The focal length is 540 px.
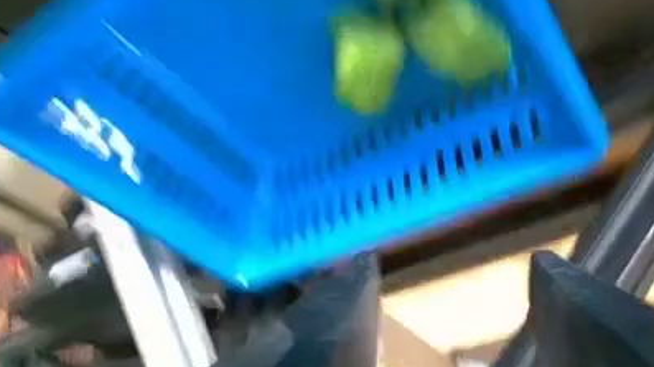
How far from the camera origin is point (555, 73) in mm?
136

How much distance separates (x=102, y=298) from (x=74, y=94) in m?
0.21

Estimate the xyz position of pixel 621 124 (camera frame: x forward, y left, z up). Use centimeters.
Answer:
(18.8, -11.2, 2.3)

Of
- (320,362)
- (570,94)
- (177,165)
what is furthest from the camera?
(177,165)

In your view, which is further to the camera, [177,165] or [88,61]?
[177,165]

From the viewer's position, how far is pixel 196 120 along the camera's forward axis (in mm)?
228

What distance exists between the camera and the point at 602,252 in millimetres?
156

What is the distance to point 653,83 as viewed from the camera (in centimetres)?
17.2

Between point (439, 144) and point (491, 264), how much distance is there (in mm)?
113

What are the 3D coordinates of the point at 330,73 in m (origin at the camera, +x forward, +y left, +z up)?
(0.212, -0.002, 0.043)

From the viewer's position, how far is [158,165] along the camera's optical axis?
0.21 meters

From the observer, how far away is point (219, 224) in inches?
9.08

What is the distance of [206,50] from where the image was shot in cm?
21.0

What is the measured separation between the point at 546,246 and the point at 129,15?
0.22m

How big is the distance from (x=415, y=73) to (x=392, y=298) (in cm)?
17.6

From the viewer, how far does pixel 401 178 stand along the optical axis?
8.38 inches
